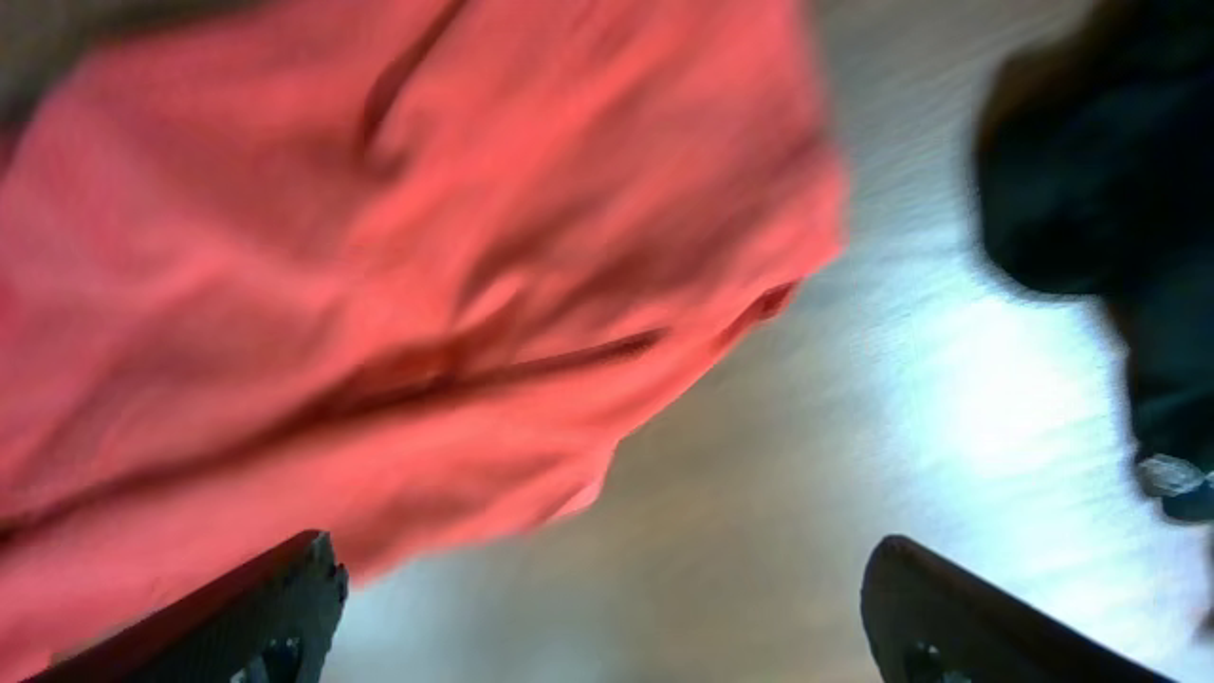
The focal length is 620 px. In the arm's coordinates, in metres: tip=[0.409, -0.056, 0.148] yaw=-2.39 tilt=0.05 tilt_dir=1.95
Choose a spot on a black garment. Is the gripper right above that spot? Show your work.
Black garment: pixel (1097, 145)
Spot straight below the gripper: (610, 261)
Offset right in the image ≈ 0.158 m
Offset up in the image ≈ 0.041 m
Image right, in the arm's axes = (cos(yaw), sin(yaw)) = (cos(-2.39), sin(-2.39)) = (-0.731, -0.683)
Image up, in the arm's axes = (-sin(yaw), cos(yaw)) = (0.683, -0.731)
Move = offset right × image right + offset up × image up = 0.158 × (-0.731, -0.683) + 0.041 × (0.683, -0.731) = (-0.087, -0.138) m
Goal = tip + move = (0.409, -0.056) + (-0.087, -0.138) = (0.322, -0.194) m
Length of the move = √((-0.087)² + (-0.138)²) = 0.163 m
Lined up (within 0.02 m)? 0.163 ≥ 0.02, so no
